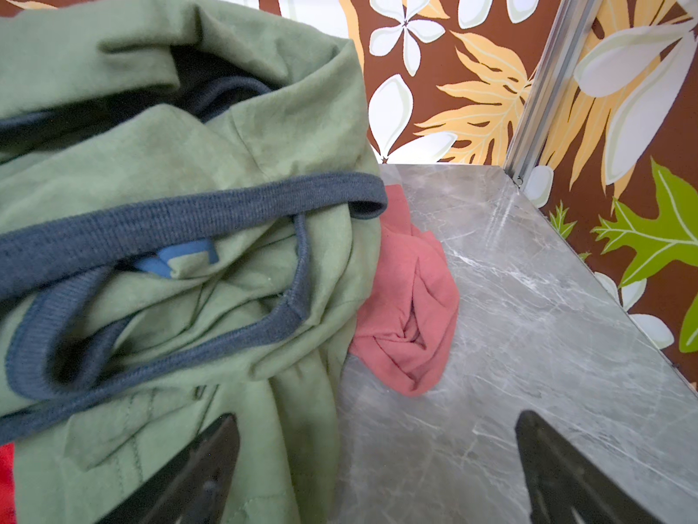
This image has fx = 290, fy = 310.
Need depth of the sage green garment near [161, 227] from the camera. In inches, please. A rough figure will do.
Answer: 4 in
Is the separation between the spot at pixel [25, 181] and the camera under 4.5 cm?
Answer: no
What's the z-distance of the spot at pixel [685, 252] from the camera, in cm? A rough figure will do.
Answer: 24 cm
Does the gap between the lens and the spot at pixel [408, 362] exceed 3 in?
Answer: yes
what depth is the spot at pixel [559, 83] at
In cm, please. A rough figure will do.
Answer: 38 cm
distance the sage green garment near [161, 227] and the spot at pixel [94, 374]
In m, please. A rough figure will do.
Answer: 0.05 m
